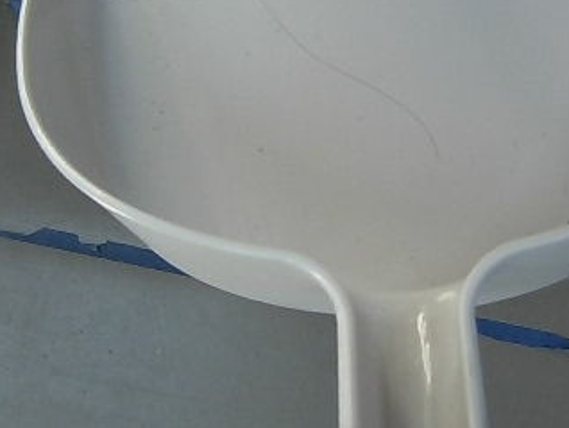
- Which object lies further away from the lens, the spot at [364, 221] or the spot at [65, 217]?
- That's the spot at [65, 217].
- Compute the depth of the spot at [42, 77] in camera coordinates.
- Close to 9.1 inches.
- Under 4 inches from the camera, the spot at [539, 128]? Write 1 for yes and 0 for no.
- 0
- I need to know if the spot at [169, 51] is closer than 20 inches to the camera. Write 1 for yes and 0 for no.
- 1
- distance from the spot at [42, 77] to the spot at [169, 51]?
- roughly 1.4 inches
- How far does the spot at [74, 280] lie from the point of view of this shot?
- It's roughly 18.8 inches from the lens.
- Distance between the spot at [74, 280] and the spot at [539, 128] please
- 12.6 inches
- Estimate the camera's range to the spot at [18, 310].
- The spot at [18, 310] sits about 18.8 inches away.
